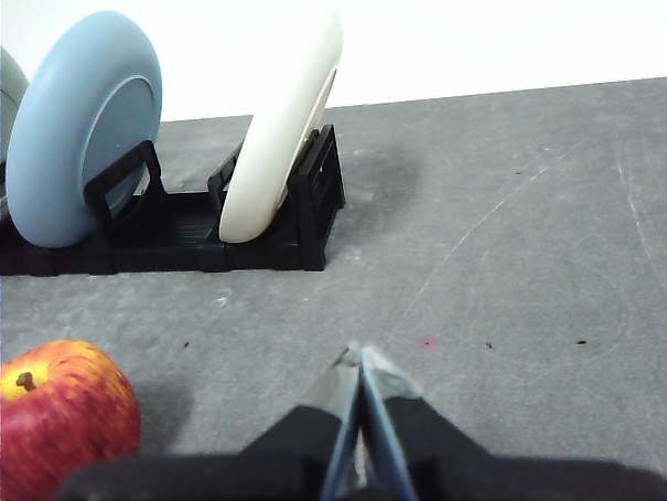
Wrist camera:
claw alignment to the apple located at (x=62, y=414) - Left by 12.6 centimeters, down by 6.3 centimeters
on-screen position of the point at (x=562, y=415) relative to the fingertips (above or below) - Below
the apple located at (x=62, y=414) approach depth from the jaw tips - 5.8 centimeters
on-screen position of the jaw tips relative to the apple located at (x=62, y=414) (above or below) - Above
